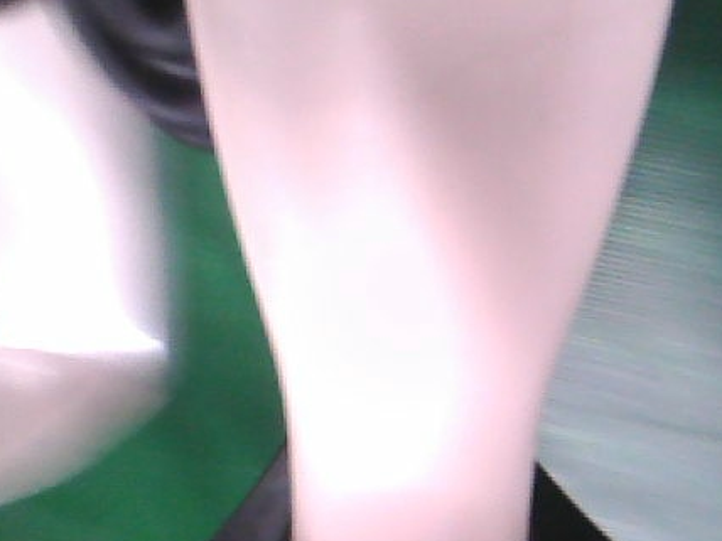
Operator: Answer this for the image: the spot at pixel <235, 531> closer to the camera than the spot at pixel <240, 287>?
Robot: Yep.
Operator: Which one's further back, the spot at pixel <289, 304> or the spot at pixel <695, 46>?
Robot: The spot at pixel <695, 46>.
Operator: The spot at pixel <680, 368> and the spot at pixel <398, 482>: which one is nearer to the camera?
Robot: The spot at pixel <398, 482>.
